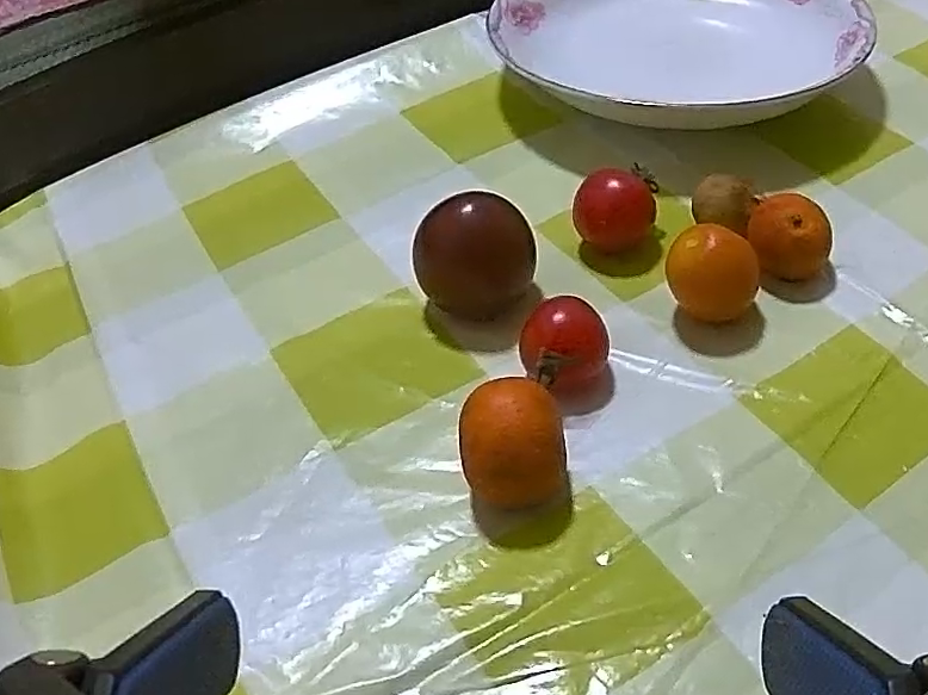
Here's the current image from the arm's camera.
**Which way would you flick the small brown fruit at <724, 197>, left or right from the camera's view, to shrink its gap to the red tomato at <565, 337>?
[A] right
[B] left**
B

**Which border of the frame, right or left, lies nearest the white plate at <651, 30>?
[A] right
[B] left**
A

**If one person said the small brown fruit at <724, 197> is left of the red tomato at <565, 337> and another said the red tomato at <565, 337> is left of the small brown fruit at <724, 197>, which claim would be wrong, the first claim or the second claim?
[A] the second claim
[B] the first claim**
B

